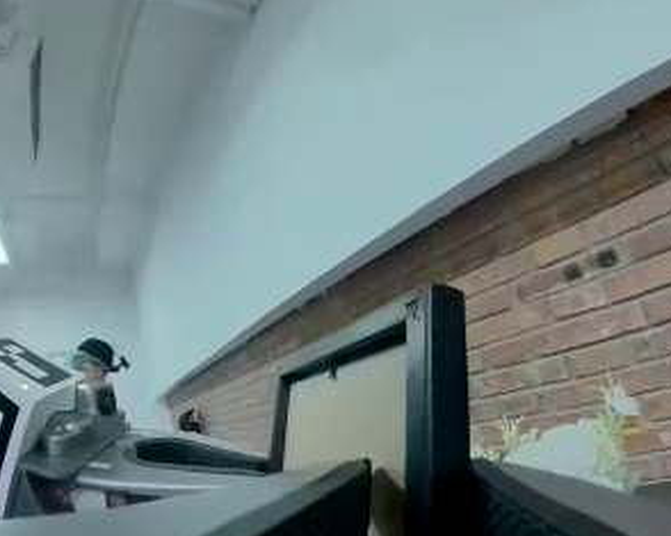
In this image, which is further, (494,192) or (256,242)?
(256,242)

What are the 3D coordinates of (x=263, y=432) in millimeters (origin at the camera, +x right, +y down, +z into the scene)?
(-391, 821, 1676)

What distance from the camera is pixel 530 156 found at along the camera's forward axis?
1.842 ft

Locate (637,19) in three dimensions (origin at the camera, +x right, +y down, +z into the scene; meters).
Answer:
(0.438, -0.412, 0.345)

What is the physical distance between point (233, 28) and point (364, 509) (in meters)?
2.118

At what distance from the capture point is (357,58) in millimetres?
876

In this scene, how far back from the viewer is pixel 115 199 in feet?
9.867

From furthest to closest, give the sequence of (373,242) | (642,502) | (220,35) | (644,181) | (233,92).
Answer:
1. (220,35)
2. (233,92)
3. (373,242)
4. (644,181)
5. (642,502)

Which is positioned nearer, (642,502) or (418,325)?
(642,502)

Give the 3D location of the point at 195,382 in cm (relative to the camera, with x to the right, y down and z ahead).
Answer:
(-111.4, 85.9, 261.9)

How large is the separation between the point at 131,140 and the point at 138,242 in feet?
4.878

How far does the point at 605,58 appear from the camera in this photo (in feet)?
1.291

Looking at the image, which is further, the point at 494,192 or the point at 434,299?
the point at 494,192

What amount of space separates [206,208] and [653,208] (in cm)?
181.9

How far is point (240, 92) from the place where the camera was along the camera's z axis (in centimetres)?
149.2

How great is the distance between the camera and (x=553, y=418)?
0.578m

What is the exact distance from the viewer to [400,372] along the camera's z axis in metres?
0.112

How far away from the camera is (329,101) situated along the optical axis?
3.171ft

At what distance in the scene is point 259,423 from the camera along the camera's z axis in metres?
1.713

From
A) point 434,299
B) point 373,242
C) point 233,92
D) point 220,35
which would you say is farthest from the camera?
point 220,35

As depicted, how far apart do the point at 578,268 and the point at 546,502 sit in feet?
2.107

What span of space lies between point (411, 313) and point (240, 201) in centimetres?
142.2

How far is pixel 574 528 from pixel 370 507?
7.5 cm
